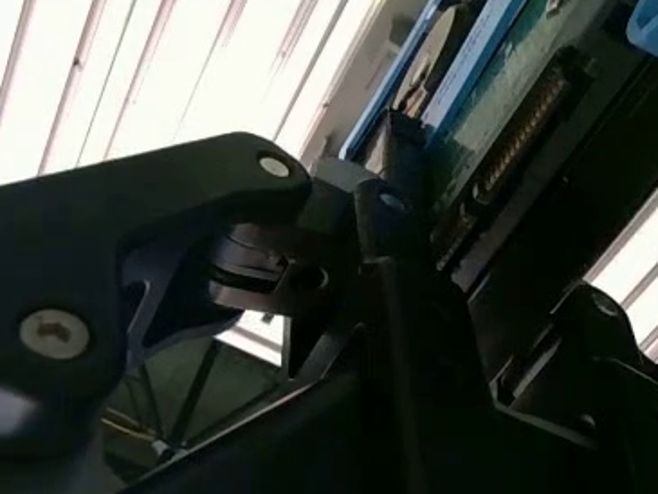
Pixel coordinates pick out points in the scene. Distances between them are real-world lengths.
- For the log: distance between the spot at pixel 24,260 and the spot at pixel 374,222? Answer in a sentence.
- The estimated distance from the spot at pixel 374,222 to the spot at pixel 24,260 is 5.0 cm.
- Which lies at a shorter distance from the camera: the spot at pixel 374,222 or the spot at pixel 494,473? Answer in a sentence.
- The spot at pixel 374,222 and the spot at pixel 494,473 differ in depth, and the closer of them is the spot at pixel 494,473.
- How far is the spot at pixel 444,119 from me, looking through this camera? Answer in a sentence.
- The camera is separated from the spot at pixel 444,119 by 15.5 cm.
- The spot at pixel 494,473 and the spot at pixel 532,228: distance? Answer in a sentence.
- A string stretched from the spot at pixel 494,473 to the spot at pixel 532,228 would measure 5.4 cm.
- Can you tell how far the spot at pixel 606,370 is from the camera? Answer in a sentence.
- Along the camera's viewing axis, the spot at pixel 606,370 is 10.0 cm out.
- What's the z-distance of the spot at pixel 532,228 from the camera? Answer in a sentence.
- The spot at pixel 532,228 is at a depth of 11.6 cm.
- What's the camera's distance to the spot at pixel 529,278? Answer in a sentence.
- The spot at pixel 529,278 lies at roughly 12.0 cm from the camera.
